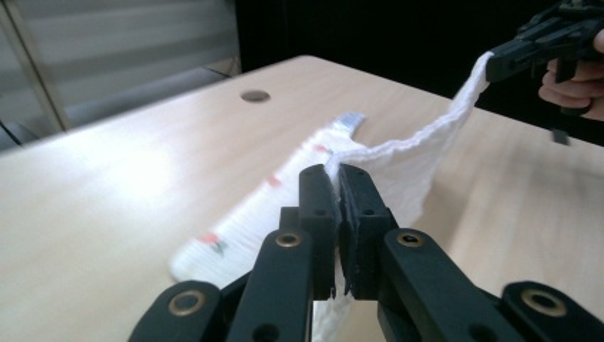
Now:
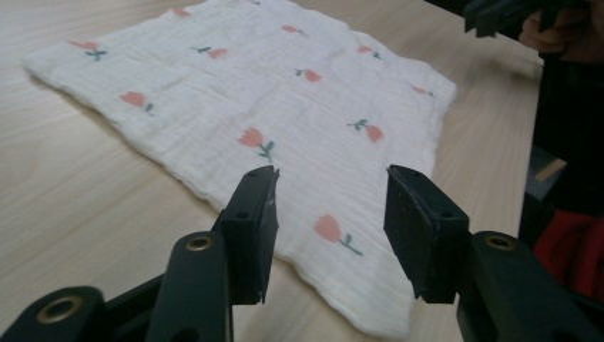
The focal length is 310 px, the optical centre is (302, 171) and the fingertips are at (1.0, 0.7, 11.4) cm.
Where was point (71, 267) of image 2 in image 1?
out of view
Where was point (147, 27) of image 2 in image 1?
[251, 206]
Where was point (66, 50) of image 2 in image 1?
[197, 249]
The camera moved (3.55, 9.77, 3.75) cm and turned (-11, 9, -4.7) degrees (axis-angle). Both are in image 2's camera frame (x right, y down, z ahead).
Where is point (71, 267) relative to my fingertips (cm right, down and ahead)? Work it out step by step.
Same point in image 1: out of view, so can't triangulate
Estimated depth ≈ 13.4 cm
Right of the camera = (x - centre x) * depth / focal length = (71 - 302) * 13.4 / 310 = -10.0 cm
Down from the camera = (y - centre y) * depth / focal length = (267 - 171) * 13.4 / 310 = 4.1 cm
Offset = (right, down, depth) - fingertips = (-10.0, 4.1, 13.4) - (1.0, 0.7, 11.4) = (-11.0, 3.4, 2.0) cm
Would the fingertips close on that exact spot? no
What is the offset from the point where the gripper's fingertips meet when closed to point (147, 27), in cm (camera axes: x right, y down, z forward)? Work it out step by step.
Same point in image 1: (251, 206)
Lens distortion: small
Corrected for the turn = (251, 206) rotated by (11, -9, 4.7) degrees = (199, 140)
Shift in y = 140 - 27 = 113 px
Pixels from centre = 140 - 171 = -31 px
Depth = (focal length * move down - pixels from centre * move ahead) / shift = (310 * 9.77 - (-31) * 3.75) / 113 = (3028.7 - (-116.25)) / 113 = 3144.95 / 113 = 27.8 cm
Right of the camera ≈ -14.0 cm
Down from the camera ≈ -13.0 cm
Offset = (right, down, depth) - fingertips = (-14.0, -13.0, 27.8) - (1.0, 0.7, 11.4) = (-15.0, -13.7, 16.4) cm
Would the fingertips close on that exact spot? no
